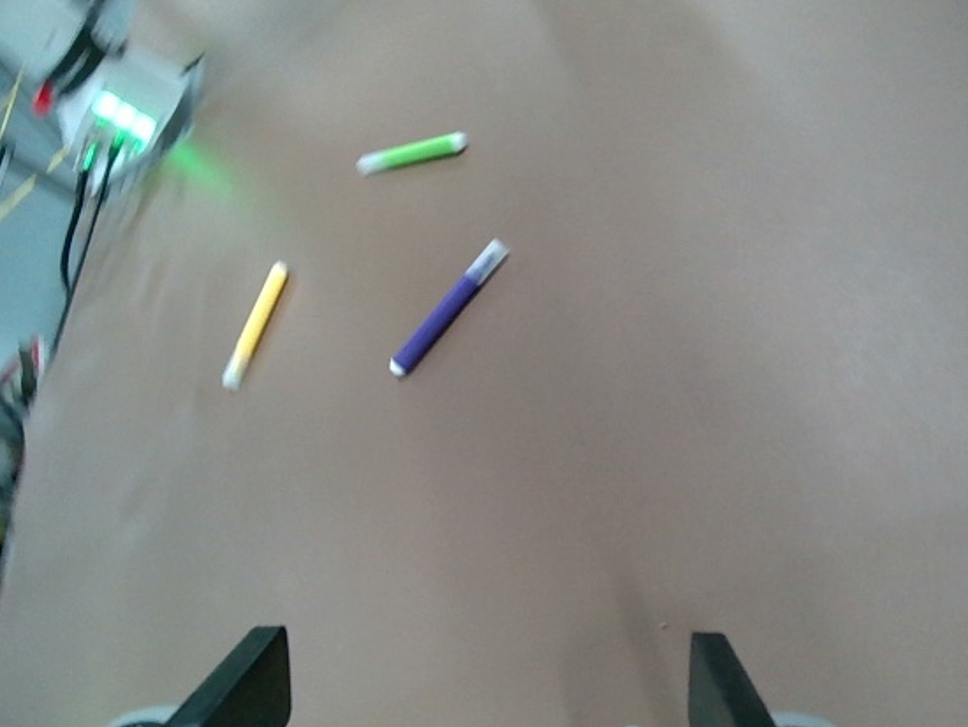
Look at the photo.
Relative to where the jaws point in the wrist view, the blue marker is 3.8 inches up.
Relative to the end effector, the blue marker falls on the left.
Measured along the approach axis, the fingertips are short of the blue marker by 15.3 inches.
